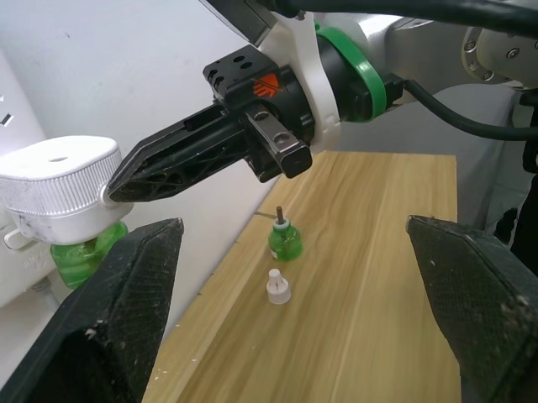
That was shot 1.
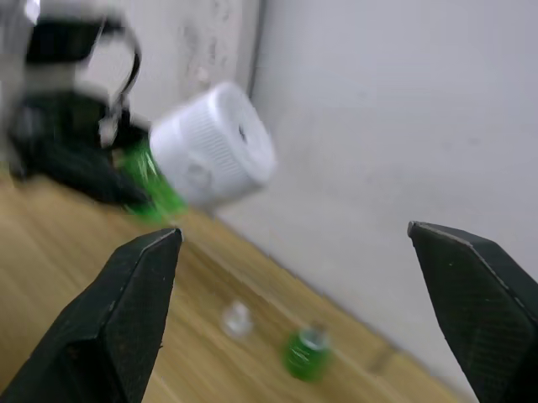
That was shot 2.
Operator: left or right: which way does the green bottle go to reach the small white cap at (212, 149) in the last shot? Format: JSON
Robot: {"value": "left"}
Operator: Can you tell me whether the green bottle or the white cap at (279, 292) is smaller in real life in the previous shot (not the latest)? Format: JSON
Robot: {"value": "white cap"}
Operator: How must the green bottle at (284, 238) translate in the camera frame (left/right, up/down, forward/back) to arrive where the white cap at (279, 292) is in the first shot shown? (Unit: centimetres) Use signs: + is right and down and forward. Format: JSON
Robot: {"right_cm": -0.9, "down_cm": 5.5, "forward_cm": -5.9}
